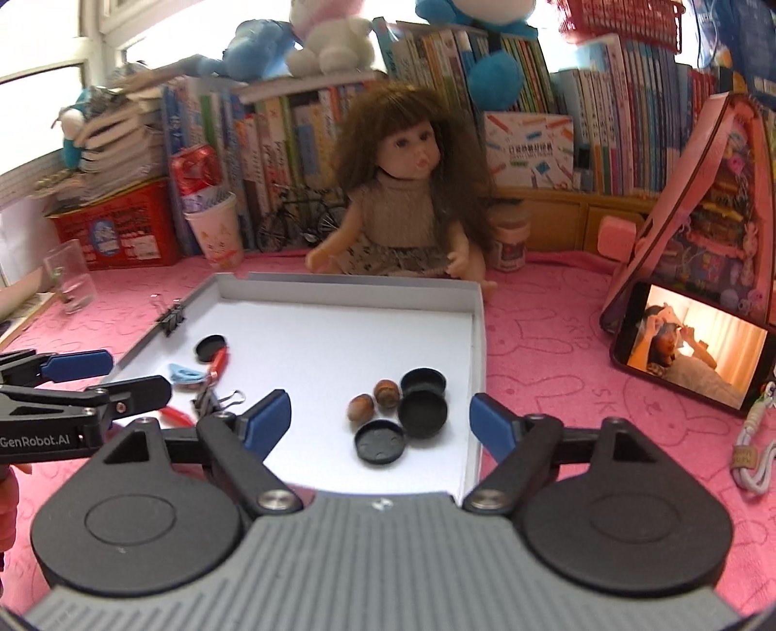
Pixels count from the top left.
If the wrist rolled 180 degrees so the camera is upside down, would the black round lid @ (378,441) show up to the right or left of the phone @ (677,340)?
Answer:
Right
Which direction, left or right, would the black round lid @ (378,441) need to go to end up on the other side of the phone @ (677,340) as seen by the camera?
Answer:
Right
